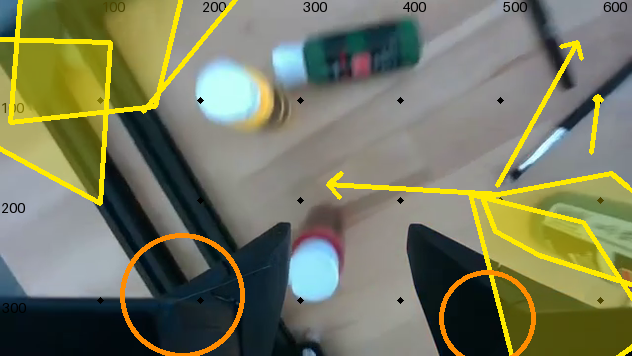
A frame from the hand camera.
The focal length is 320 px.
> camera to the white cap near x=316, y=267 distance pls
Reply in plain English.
Depth: 16.1 centimetres.
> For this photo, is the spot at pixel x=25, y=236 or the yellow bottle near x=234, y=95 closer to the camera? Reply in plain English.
The yellow bottle near x=234, y=95 is the nearer one.
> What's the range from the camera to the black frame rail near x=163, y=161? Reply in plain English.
24.7 centimetres or so.
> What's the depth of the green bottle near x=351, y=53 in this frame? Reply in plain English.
21.1 centimetres, roughly.
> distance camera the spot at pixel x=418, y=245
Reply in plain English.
9.5 centimetres, roughly.
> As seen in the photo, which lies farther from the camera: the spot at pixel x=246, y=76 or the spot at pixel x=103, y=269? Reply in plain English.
I think the spot at pixel x=103, y=269.
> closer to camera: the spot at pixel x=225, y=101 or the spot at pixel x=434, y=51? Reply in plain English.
The spot at pixel x=225, y=101 is closest.
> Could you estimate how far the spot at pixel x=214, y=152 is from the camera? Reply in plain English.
Close to 25.8 centimetres.
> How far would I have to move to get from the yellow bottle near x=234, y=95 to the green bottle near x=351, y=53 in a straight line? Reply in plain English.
About 9.3 centimetres, straight-line.
